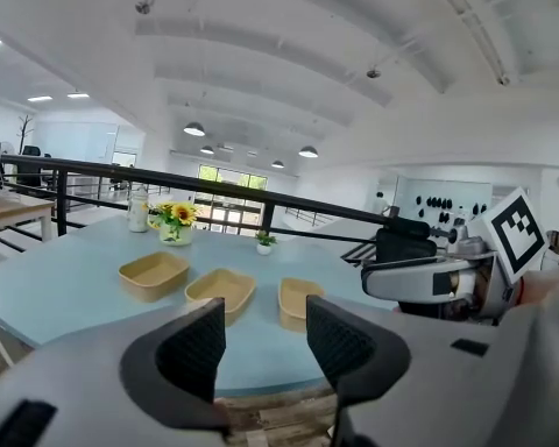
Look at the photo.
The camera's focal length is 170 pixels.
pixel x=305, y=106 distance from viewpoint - 4.03 metres
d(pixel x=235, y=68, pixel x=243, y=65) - 0.20 metres
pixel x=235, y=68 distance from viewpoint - 2.92 metres
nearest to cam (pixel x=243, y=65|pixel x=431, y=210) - Pixel x=243, y=65
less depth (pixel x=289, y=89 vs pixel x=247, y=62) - Pixel x=247, y=62
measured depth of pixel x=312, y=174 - 6.05 metres
